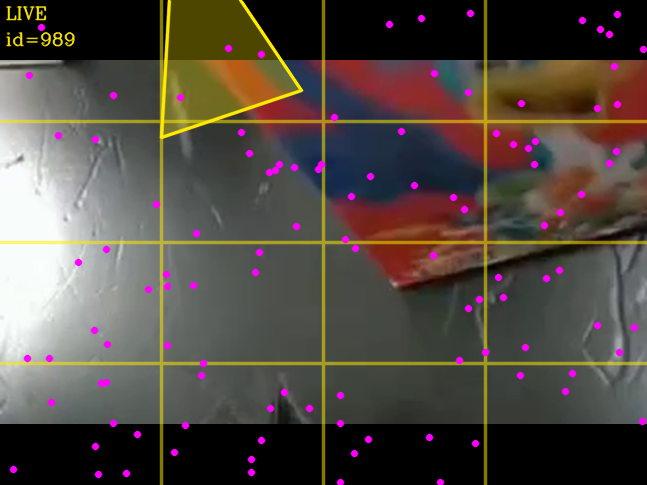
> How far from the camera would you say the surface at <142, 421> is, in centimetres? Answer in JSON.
{"value_cm": 15.5}
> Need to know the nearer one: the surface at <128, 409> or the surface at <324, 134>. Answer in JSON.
{"value": "surface at <324, 134>"}
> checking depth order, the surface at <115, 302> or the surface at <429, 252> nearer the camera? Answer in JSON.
{"value": "surface at <429, 252>"}
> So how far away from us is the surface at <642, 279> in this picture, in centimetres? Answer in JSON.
{"value_cm": 13.0}
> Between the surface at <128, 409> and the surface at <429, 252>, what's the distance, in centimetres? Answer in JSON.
{"value_cm": 8.8}
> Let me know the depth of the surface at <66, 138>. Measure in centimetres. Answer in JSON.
{"value_cm": 19.4}
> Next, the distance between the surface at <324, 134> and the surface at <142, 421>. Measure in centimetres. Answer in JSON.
{"value_cm": 10.3}
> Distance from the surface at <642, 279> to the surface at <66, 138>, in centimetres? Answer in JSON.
{"value_cm": 16.1}
